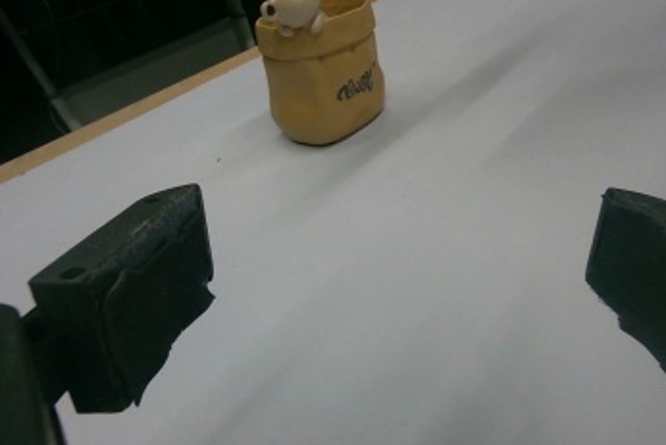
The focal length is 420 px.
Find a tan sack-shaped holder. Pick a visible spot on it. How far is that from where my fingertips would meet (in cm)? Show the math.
Where the fingertips would meet: pixel (406, 229), depth ≈ 11.2 cm
Tan sack-shaped holder: pixel (322, 68), depth ≈ 25.6 cm
Ahead = object depth - fingertip depth = 25.6 - 11.2 = 14.4 cm
Right of the fingertips ≈ -3.9 cm
Down from the fingertips ≈ -9.6 cm
Distance = sqrt(ahead^2 + right^2 + down^2) = sqrt(14.4^2 + (-3.9)^2 + (-9.6)^2) = 17.7 cm
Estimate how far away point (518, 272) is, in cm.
18.4
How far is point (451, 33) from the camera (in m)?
0.415
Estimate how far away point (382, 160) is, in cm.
26.6
